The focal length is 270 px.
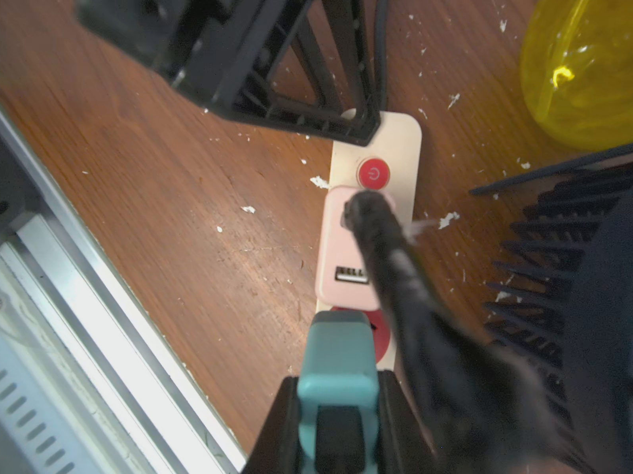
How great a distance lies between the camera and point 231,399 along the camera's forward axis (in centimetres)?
18.5

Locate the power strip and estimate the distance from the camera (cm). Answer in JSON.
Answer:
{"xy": [406, 139], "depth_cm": 15.1}

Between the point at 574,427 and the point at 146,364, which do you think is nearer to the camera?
the point at 574,427

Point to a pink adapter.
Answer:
(342,254)

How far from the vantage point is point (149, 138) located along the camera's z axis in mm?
183

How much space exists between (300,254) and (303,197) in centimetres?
3.4

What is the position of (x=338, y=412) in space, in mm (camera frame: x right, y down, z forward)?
(6, 41, 66)

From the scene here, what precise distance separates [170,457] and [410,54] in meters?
0.29

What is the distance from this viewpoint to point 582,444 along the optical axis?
8.5cm

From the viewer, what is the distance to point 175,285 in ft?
0.61

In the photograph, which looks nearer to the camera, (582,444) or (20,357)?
(582,444)

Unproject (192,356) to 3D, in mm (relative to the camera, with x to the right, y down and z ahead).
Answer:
(-85, 77, 187)

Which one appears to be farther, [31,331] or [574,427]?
[31,331]

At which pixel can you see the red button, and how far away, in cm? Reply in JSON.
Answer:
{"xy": [373, 173], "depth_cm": 15.5}

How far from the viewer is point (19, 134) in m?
0.20

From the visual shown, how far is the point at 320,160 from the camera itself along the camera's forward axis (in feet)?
0.55

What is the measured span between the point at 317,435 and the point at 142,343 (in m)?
0.18

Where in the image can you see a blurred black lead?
(385,246)

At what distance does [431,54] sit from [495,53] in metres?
0.04

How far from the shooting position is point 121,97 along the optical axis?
0.18 m

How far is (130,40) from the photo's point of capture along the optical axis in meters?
0.06
